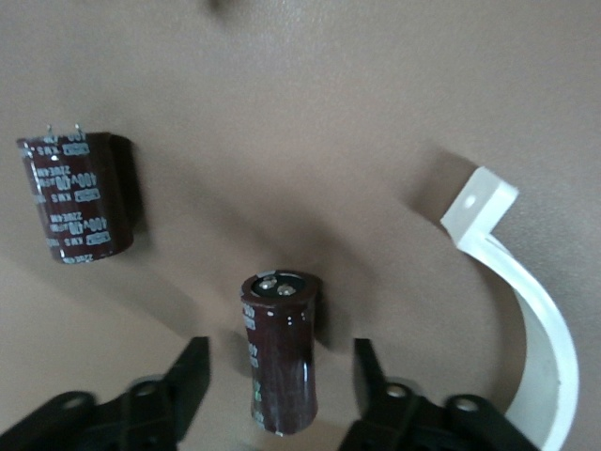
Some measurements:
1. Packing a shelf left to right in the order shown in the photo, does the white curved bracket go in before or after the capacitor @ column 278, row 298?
after
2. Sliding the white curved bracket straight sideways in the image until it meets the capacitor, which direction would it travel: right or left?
left
